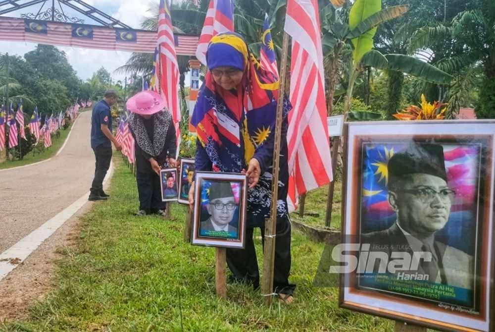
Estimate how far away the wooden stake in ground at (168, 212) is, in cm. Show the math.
Edges: (168, 201), (168, 219)
Actual span ≈ 23.7 cm
Span in pixels = 219 - 201 = 18 px
Focal length ≈ 420 px
Distance = focal length · actual span / span in pixels = 420 · 23.7 / 18 = 553.0 cm
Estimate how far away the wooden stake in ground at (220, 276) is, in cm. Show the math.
Edges: (220, 248), (220, 298)
Actual span ≈ 30.8 cm
Span in pixels = 298 - 248 = 50 px
Distance = focal length · actual span / span in pixels = 420 · 30.8 / 50 = 258.7 cm
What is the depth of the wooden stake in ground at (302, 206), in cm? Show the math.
Edges: (302, 194), (301, 217)
Actual span ≈ 37.0 cm
Span in pixels = √((302 - 301)² + (217 - 194)²) = 23 px
Distance = focal length · actual span / span in pixels = 420 · 37.0 / 23 = 675.7 cm
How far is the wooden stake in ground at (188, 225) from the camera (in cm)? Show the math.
Edges: (189, 207), (187, 242)
Actual span ≈ 34.4 cm
Span in pixels = √((189 - 187)² + (242 - 207)²) = 35 px
Distance = focal length · actual span / span in pixels = 420 · 34.4 / 35 = 412.8 cm
